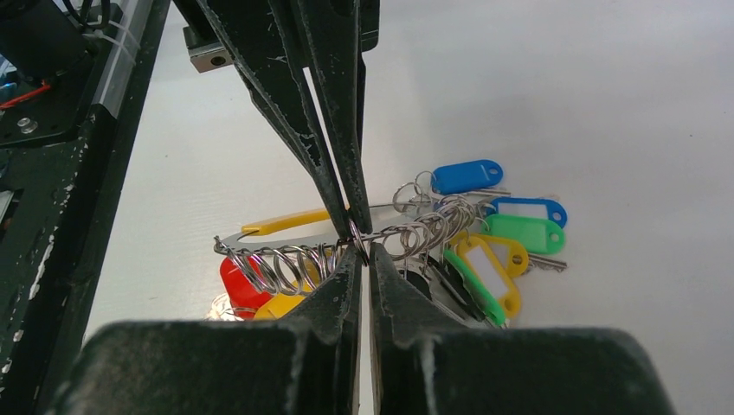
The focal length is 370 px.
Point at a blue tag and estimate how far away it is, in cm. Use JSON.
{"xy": [475, 175], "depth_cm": 24.7}
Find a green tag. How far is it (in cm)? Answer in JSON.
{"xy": [536, 233], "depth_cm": 22.3}
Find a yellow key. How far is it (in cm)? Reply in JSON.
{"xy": [475, 252], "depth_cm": 20.8}
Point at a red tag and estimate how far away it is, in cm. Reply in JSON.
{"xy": [246, 298], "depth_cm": 22.1}
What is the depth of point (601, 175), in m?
0.246
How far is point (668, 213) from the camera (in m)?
0.227
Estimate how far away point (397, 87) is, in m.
0.308
